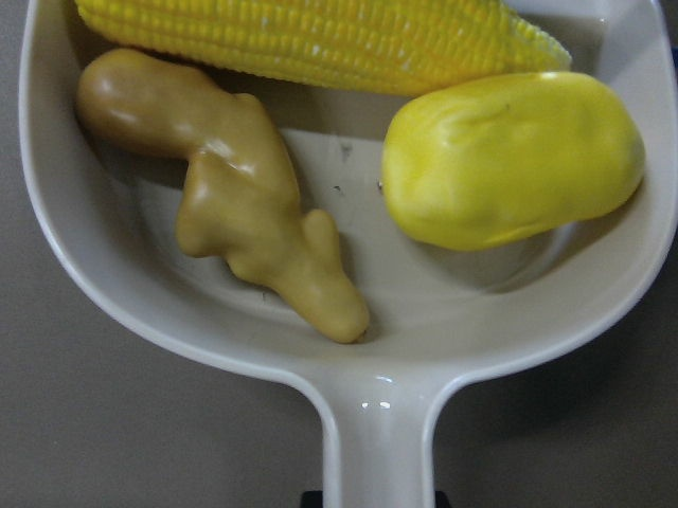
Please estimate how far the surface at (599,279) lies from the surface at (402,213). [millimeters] 76 mm
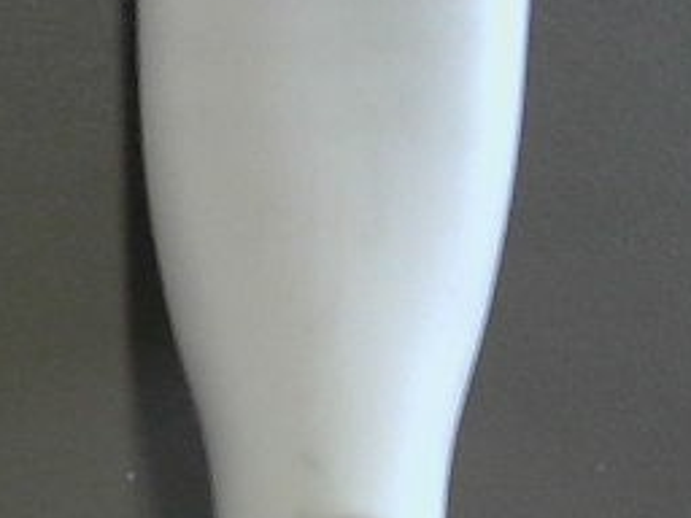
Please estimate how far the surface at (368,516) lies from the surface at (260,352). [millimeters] 24 mm
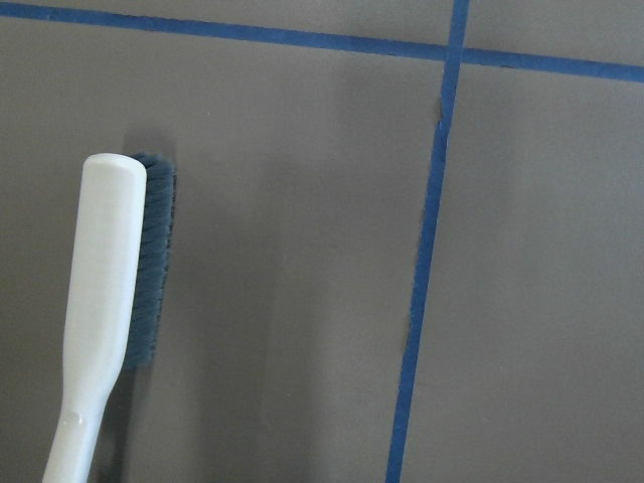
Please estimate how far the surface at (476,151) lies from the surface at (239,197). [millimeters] 165 mm
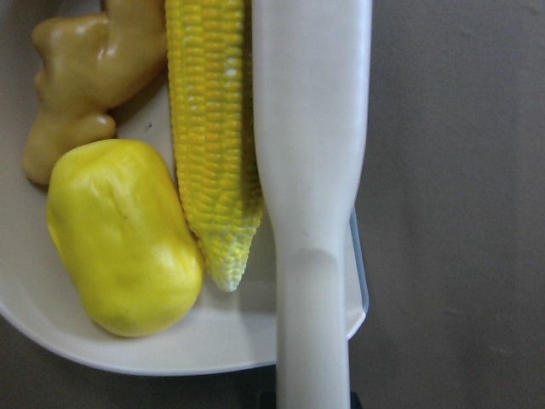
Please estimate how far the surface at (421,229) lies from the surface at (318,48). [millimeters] 120 mm
